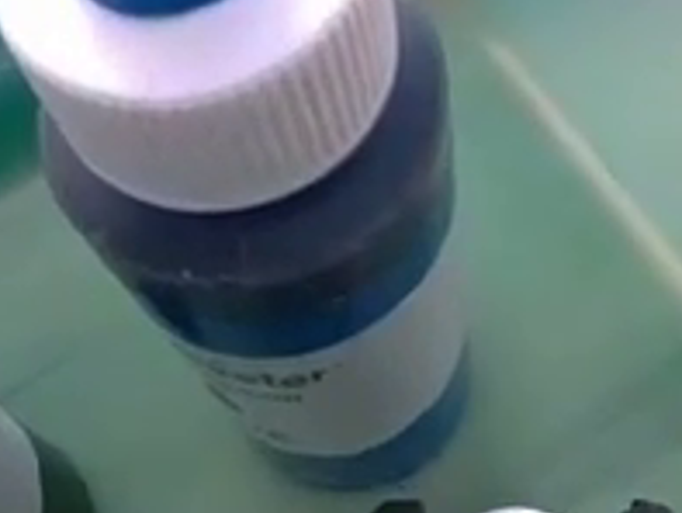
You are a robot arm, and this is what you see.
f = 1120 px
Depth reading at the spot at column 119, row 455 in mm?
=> 165mm
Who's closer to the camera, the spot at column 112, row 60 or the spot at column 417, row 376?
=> the spot at column 112, row 60
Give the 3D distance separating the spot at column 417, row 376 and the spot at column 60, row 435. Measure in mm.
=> 66mm
